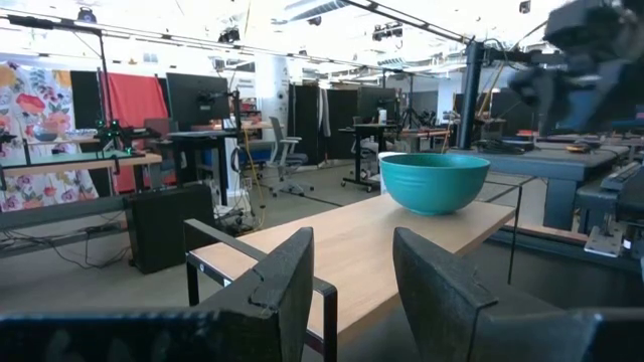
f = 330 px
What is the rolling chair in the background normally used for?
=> Sitting on
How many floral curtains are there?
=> There is one floral curtain.
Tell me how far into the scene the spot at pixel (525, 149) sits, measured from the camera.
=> 1.14 meters
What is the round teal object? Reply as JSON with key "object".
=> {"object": "bowl"}
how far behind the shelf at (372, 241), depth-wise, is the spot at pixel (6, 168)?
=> 1.64 meters
